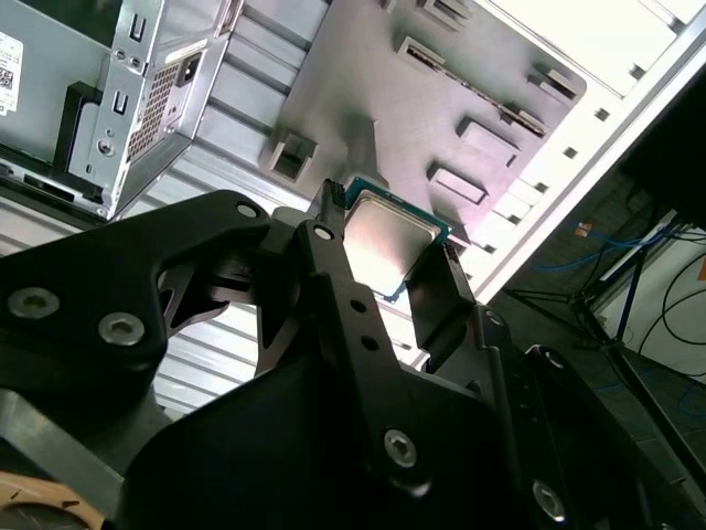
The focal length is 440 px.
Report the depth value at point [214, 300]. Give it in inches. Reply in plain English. Its depth is about 4.2 inches.
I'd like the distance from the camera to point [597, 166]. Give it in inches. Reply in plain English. It's 16.0 inches away.
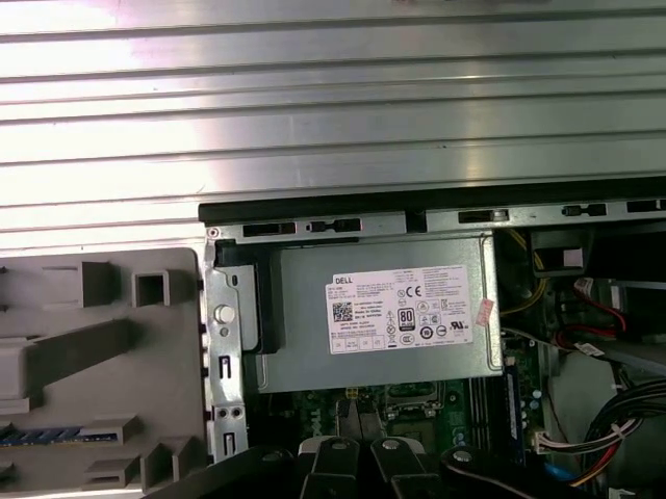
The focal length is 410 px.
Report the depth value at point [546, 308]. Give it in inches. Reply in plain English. Its depth is about 14.6 inches.
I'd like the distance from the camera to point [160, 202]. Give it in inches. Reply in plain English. It's 15.0 inches away.
